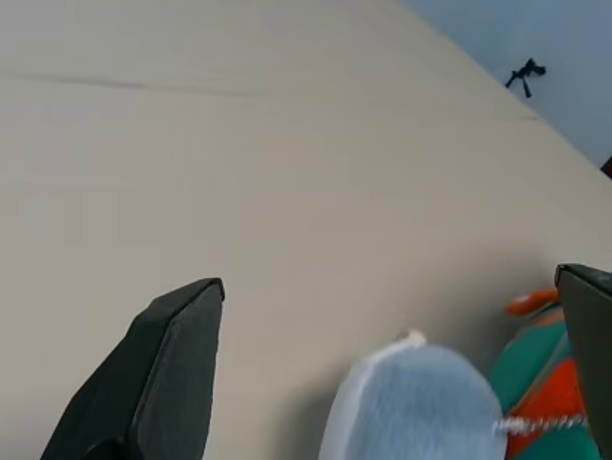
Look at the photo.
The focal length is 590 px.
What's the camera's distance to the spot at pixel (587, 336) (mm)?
103 mm

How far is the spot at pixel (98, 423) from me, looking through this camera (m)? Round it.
0.08 m

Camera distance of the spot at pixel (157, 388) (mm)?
87 mm

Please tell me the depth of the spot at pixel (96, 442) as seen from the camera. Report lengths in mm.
76 mm

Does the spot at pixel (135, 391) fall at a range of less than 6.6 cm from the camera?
No

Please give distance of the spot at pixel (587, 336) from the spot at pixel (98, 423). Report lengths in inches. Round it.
3 in

